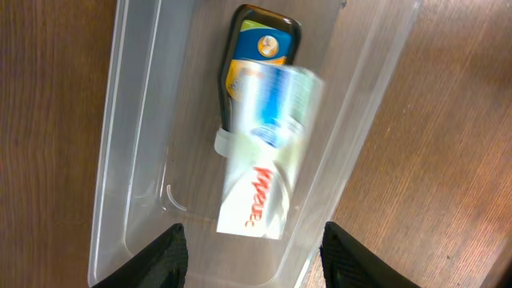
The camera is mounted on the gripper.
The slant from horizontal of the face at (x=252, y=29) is 10°.
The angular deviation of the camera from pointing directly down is 16°.
